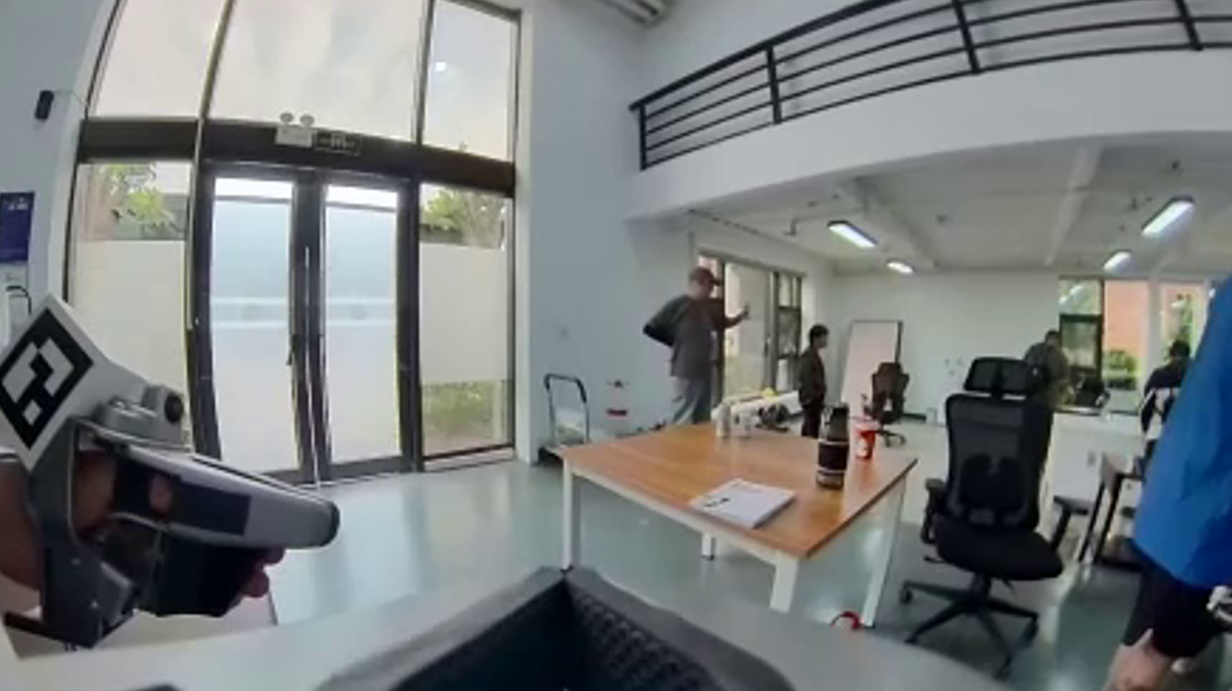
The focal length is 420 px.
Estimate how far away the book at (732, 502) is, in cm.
109.2
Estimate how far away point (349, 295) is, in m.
3.129
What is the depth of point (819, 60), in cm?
262.1
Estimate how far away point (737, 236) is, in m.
5.454
